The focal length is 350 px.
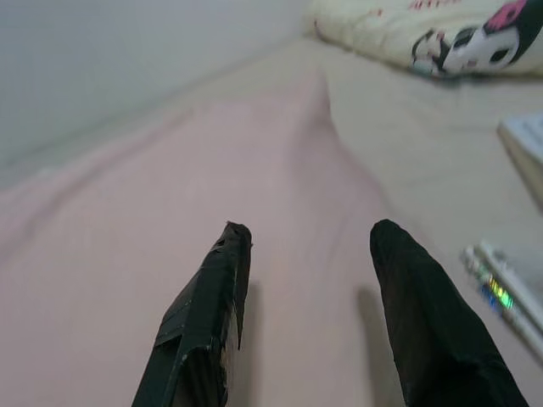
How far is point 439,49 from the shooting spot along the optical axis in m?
0.479

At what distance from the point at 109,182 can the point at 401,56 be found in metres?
0.494

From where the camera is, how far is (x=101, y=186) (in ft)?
0.716

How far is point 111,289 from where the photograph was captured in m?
0.161

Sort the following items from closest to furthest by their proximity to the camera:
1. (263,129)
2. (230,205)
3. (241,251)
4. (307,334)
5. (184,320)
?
(184,320) → (241,251) → (307,334) → (230,205) → (263,129)

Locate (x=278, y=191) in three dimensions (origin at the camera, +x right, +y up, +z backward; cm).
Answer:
(0.3, 0.7, -19.5)

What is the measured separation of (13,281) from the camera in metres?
0.175

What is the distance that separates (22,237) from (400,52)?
0.552m

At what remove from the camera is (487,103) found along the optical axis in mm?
435

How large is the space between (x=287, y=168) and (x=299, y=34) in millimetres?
774

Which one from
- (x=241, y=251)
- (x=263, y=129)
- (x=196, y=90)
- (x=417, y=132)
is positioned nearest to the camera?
(x=241, y=251)

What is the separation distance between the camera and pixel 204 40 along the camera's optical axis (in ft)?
2.720

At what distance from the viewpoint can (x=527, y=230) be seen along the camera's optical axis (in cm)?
29.4

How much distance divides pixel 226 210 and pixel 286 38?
804 mm

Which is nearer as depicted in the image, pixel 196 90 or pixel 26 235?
pixel 26 235

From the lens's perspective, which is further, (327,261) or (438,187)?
(438,187)

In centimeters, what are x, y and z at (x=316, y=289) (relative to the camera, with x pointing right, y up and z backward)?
(1.8, -3.7, -14.9)

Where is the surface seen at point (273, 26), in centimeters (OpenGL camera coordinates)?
(-0.1, 43.9, -85.6)

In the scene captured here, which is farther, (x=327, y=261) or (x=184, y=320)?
(x=327, y=261)

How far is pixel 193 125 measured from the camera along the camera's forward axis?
26.7 centimetres

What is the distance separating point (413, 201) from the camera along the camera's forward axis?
353 mm

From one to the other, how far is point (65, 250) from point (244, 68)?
723 millimetres

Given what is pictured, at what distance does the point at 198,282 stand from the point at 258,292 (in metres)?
0.076
